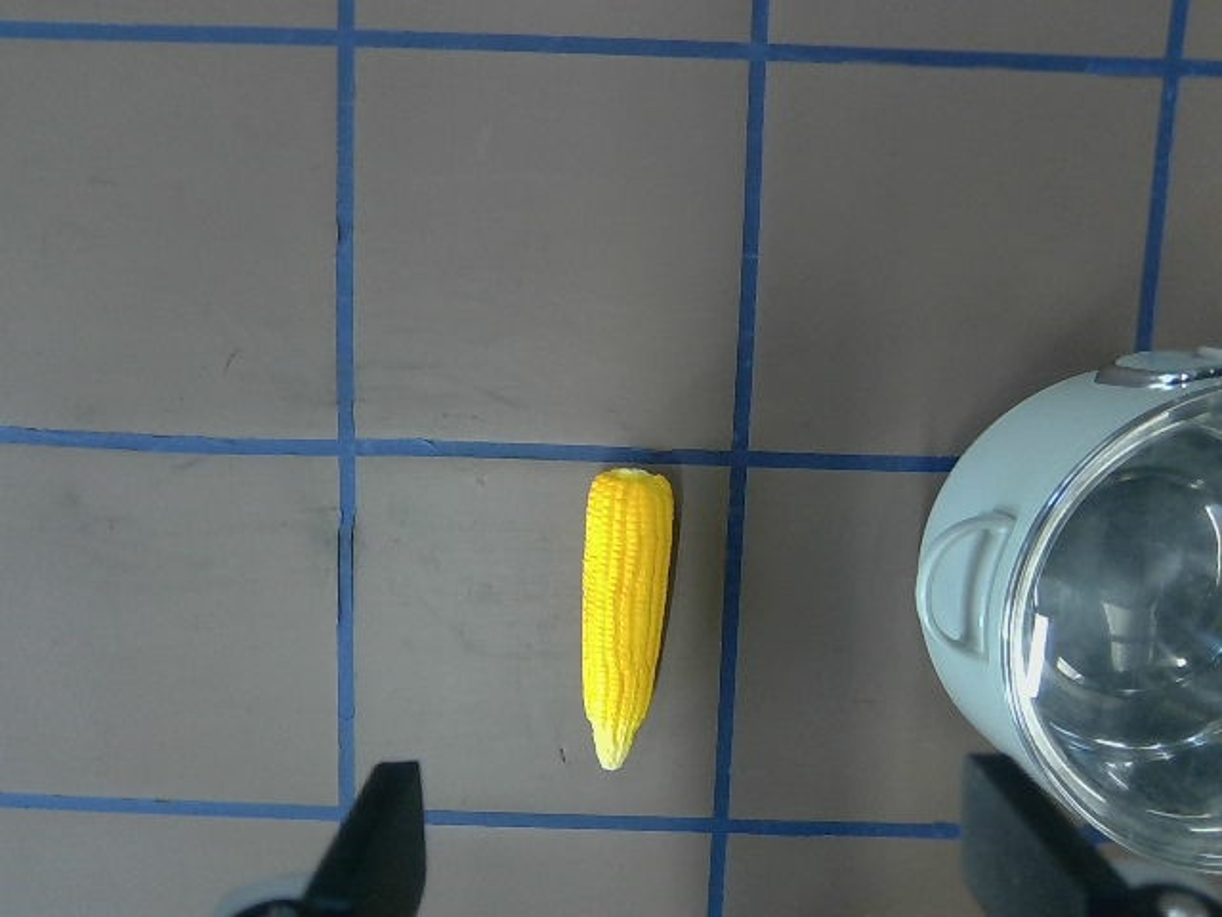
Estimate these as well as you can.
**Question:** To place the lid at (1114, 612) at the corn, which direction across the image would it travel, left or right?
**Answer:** left

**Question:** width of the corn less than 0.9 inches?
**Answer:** no

